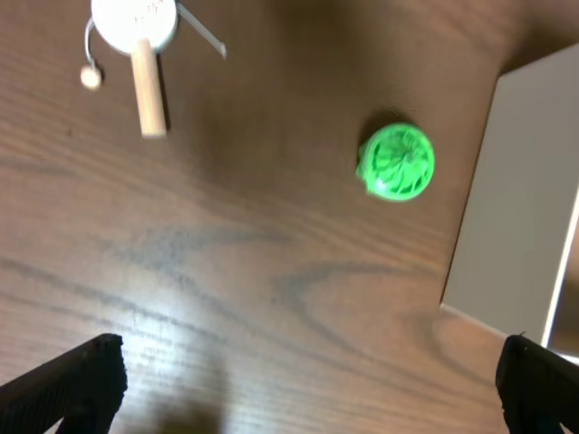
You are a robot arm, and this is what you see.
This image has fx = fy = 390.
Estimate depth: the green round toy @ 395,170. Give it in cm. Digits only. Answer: 26.6
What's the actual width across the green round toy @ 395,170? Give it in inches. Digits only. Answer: 2.2
